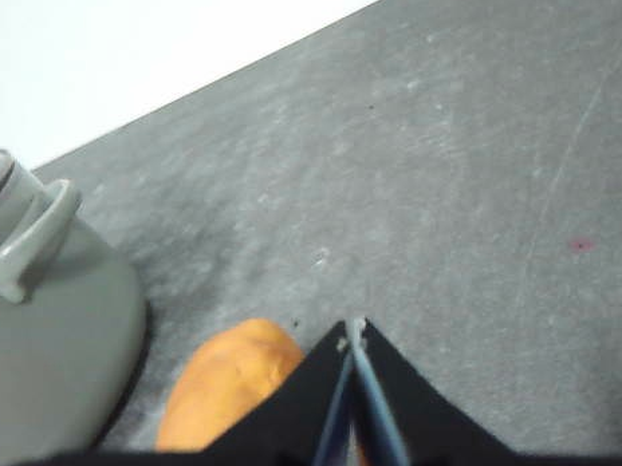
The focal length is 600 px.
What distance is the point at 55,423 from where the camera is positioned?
32.1 centimetres

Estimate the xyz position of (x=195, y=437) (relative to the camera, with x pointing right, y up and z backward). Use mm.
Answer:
(-41, -73, -220)

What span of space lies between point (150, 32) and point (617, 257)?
716mm

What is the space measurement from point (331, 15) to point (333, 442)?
733 mm

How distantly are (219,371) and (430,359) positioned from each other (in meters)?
0.097

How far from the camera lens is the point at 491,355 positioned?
10.16 inches

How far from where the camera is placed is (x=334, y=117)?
536mm

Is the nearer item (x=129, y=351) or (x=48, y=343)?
(x=48, y=343)

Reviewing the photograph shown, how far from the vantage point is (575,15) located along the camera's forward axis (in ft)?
1.442

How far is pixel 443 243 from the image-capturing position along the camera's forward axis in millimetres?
329

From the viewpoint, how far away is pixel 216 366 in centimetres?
24.0

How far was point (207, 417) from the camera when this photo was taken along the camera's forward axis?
223 mm

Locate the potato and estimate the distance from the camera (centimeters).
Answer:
(228, 383), 23.1 centimeters

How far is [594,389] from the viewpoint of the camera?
0.222 m

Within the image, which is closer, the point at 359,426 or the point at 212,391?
the point at 359,426

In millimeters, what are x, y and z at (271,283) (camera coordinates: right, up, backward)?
(-25, -32, -390)

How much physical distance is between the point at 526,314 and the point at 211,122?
514 millimetres

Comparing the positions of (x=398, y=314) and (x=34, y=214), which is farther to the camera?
(x=34, y=214)
